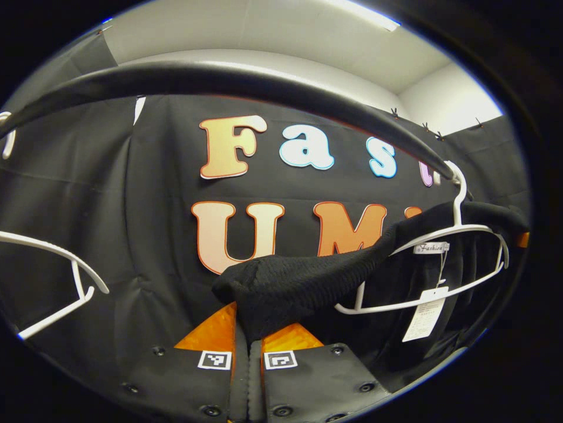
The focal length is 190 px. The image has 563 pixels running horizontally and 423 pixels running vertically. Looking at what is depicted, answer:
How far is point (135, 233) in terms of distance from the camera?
0.556 meters

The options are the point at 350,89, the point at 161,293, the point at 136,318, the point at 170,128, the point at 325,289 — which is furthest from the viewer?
the point at 350,89

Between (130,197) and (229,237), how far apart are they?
44.5cm

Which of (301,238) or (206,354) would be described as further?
(301,238)

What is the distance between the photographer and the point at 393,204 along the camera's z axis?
0.772 m

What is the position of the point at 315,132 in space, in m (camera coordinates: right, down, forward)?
(0.168, -0.407, 0.787)

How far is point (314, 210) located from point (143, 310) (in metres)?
0.830

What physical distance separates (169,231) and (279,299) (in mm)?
706

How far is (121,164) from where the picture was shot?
533mm

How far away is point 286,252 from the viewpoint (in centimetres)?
70.6

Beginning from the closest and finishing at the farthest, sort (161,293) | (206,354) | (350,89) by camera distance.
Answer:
(206,354), (161,293), (350,89)

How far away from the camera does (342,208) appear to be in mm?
729

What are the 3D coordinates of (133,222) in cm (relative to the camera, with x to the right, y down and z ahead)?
(-56.2, 4.7, 55.5)

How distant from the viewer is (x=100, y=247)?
0.395 metres

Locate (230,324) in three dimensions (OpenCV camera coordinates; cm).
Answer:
(-2.8, 8.0, 9.4)

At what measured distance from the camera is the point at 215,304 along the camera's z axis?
0.658 metres

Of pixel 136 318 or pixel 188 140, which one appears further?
pixel 188 140

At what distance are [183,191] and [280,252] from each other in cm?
47.6

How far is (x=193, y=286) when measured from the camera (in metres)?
0.653

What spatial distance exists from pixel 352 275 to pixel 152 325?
0.834 m

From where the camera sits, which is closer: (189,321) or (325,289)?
(325,289)

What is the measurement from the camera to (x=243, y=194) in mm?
700

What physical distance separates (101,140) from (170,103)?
474 millimetres
